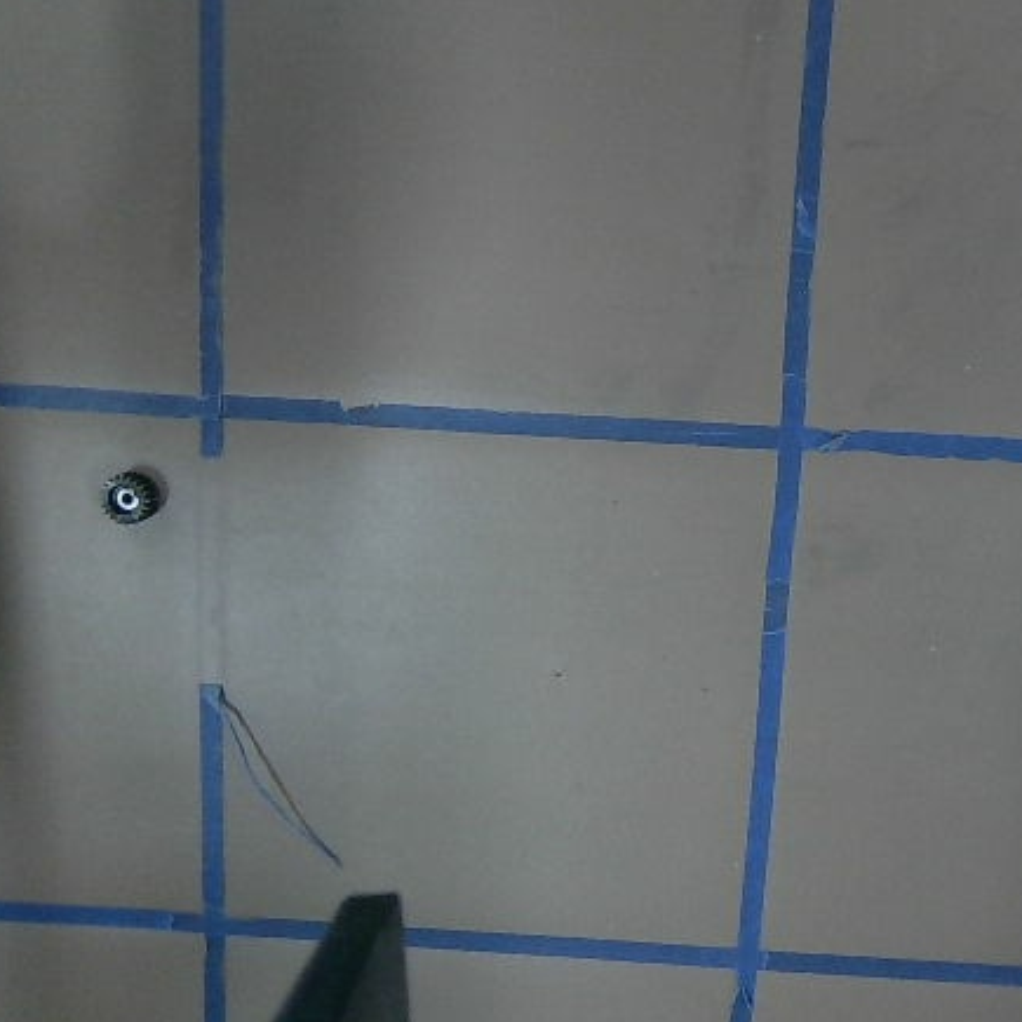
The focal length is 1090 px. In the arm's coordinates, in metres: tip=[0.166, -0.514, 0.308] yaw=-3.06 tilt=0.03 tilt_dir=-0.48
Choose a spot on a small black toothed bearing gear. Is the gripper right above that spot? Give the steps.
Small black toothed bearing gear: pixel (135, 496)
Where the gripper would land: (695, 583)
Error right in the picture ≈ -0.236 m
Error up in the picture ≈ 0.043 m
Picture right, in the arm's axes = (cos(yaw), sin(yaw)) = (cos(-3.06), sin(-3.06)) = (-0.997, -0.082)
Picture up, in the arm's axes = (-sin(yaw), cos(yaw)) = (0.082, -0.997)
Move = error right × picture right + error up × picture up = -0.236 × (-0.997, -0.082) + 0.043 × (0.082, -0.997) = (0.239, -0.024) m
Goal = tip + move = (0.166, -0.514) + (0.239, -0.024) = (0.405, -0.538) m
Length of the move = √(0.239² + (-0.024)²) = 0.240 m
Lined up (within 0.02 m)? 0.240 ≥ 0.02, so no
